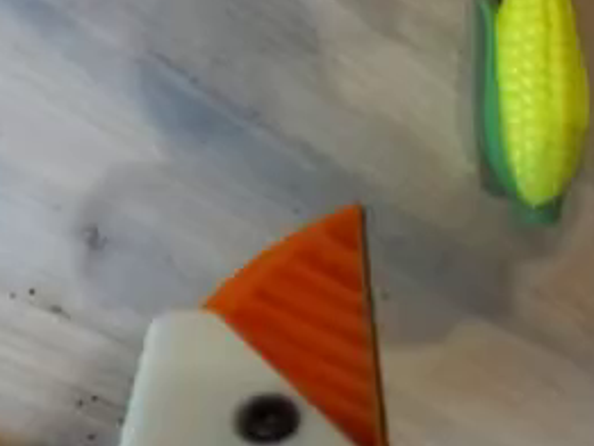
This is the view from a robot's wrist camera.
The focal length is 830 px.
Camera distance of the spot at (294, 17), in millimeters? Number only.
288

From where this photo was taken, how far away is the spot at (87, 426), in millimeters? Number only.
294

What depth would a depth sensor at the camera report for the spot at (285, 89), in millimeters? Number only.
291

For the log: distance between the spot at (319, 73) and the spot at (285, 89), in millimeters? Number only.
14

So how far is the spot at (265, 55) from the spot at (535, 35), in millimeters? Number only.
94

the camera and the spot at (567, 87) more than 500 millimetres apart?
No

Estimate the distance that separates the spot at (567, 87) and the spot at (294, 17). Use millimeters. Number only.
98

